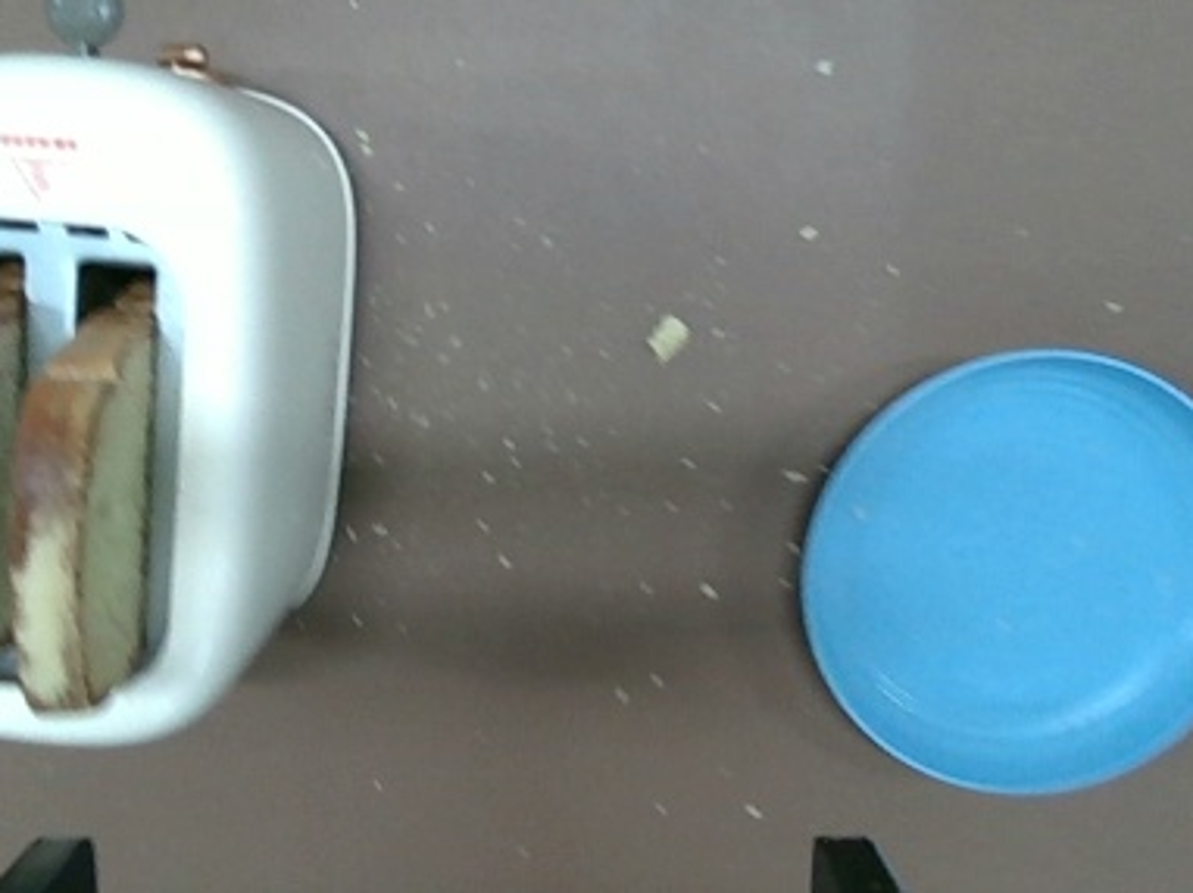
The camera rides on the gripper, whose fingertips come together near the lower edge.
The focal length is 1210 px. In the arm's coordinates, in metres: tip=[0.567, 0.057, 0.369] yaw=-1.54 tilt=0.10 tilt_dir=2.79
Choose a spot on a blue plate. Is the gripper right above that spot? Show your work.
Blue plate: at (1035, 557)
Going straight down, the gripper lands at: (543, 393)
Gap right in the picture ≈ 0.217 m
Gap up in the picture ≈ -0.078 m
Picture right, in the arm's axes = (cos(yaw), sin(yaw)) = (cos(-1.54), sin(-1.54)) = (0.031, -1.000)
Picture up, in the arm's axes = (-sin(yaw), cos(yaw)) = (1.000, 0.031)
Move = gap right × picture right + gap up × picture up = 0.217 × (0.031, -1.000) + (-0.078) × (1.000, 0.031) = (-0.071, -0.219) m
Goal = tip + move = (0.567, 0.057) + (-0.071, -0.219) = (0.496, -0.162) m
Length of the move = √((-0.071)² + (-0.219)²) = 0.230 m
Lined up (within 0.02 m)? 0.230 ≥ 0.02, so no
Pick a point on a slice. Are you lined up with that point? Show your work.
Slice: at (82, 426)
Going straight down, the gripper lands at: (543, 393)
Gap right in the picture ≈ -0.113 m
Gap up in the picture ≈ 0.031 m, after correcting for the viewing angle (in raw pixels, the point is below the landing spot)
Picture right, in the arm's axes = (cos(yaw), sin(yaw)) = (cos(-1.54), sin(-1.54)) = (0.031, -1.000)
Picture up, in the arm's axes = (-sin(yaw), cos(yaw)) = (1.000, 0.031)
Move = gap right × picture right + gap up × picture up = -0.113 × (0.031, -1.000) + 0.031 × (1.000, 0.031) = (0.027, 0.114) m
Goal = tip + move = (0.567, 0.057) + (0.027, 0.114) = (0.594, 0.171) m
Length of the move = √(0.027² + 0.114²) = 0.117 m
Lined up (within 0.02 m)? 0.117 ≥ 0.02, so no
